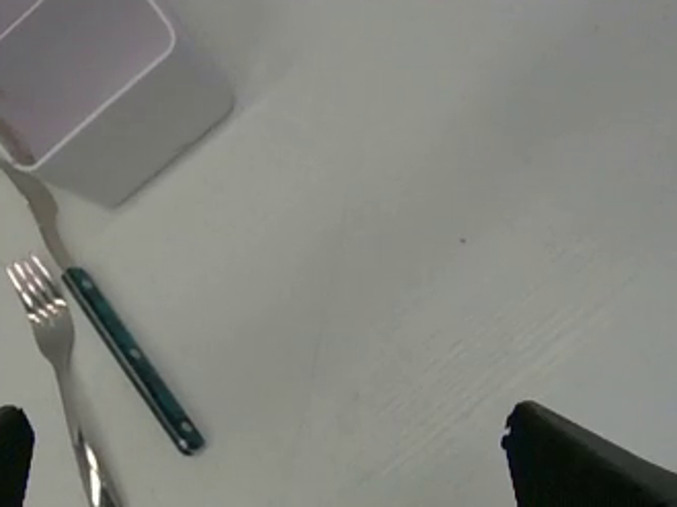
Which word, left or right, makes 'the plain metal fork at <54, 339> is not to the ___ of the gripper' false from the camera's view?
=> Left.
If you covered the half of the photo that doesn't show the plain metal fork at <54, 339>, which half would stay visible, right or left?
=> Left.
